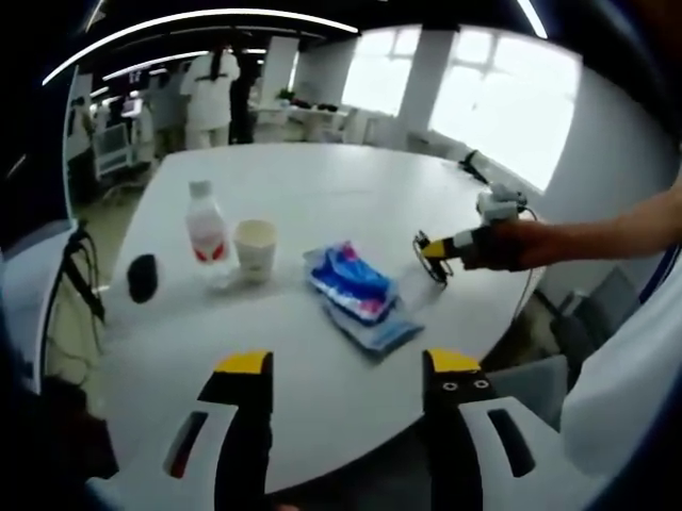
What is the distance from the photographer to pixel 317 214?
0.547m

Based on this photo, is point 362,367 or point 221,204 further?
point 221,204

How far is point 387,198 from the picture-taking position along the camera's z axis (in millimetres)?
714

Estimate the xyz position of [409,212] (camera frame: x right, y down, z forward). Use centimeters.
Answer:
(19.1, -13.3, 67.4)

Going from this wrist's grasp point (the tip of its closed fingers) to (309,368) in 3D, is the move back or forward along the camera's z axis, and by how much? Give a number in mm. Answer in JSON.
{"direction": "forward", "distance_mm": 136}

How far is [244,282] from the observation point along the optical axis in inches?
13.40

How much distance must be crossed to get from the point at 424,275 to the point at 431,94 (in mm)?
3237

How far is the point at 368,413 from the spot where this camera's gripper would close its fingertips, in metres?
0.178

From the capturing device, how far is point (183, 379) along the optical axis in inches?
7.70

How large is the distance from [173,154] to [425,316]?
1.167 meters

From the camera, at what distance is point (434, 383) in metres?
0.078

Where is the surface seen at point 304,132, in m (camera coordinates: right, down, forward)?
(-0.754, -2.115, 3.443)

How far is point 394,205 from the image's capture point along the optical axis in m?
0.682

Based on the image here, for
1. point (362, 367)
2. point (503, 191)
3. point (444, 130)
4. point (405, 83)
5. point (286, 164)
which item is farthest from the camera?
point (405, 83)

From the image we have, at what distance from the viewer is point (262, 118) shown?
2.522m

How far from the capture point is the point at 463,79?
1961 mm

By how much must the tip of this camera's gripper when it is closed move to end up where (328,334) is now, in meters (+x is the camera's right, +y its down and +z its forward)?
(-0.025, 0.062, 0.182)

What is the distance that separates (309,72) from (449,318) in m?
6.512

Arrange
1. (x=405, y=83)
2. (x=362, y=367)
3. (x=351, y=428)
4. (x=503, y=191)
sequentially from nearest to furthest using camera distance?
(x=351, y=428)
(x=362, y=367)
(x=503, y=191)
(x=405, y=83)

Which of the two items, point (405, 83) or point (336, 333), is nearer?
point (336, 333)

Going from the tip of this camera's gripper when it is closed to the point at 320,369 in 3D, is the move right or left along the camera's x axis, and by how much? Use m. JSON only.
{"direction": "left", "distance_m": 0.033}

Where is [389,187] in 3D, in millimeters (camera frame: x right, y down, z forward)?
(152, -246, 793)

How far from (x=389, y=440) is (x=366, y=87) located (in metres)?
4.740

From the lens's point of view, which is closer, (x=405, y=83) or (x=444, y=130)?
(x=444, y=130)

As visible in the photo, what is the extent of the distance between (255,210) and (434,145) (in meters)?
2.548

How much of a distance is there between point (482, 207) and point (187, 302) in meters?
0.504

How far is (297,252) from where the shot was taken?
0.424 metres
